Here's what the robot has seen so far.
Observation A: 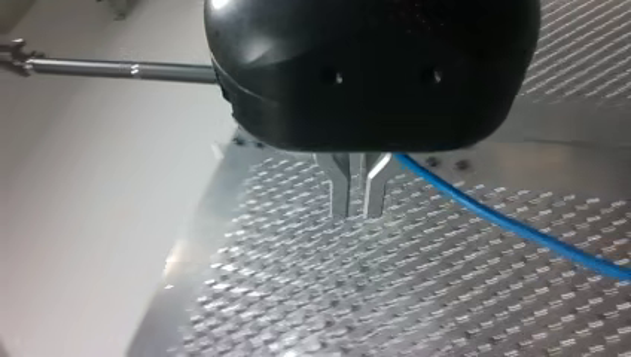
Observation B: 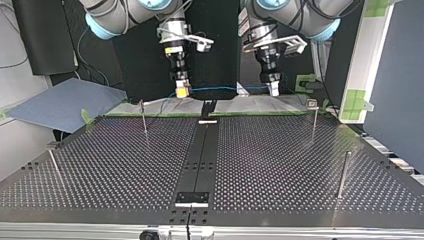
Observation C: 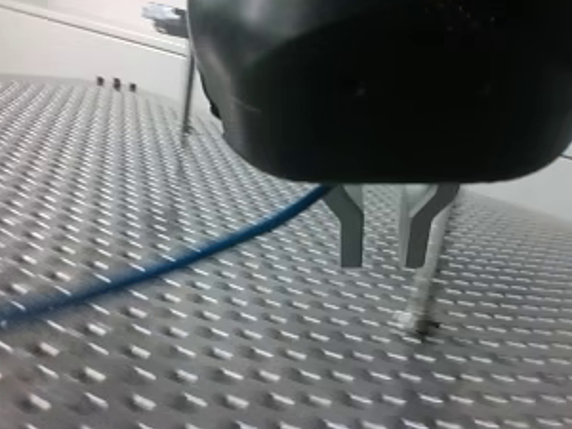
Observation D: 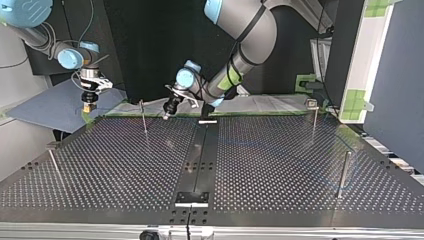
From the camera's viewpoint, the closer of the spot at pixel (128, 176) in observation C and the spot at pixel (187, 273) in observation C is the spot at pixel (187, 273) in observation C.
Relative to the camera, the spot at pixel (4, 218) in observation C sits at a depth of 30 cm.
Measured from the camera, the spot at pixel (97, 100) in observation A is 186 cm away.
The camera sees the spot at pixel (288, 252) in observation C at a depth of 33 cm.
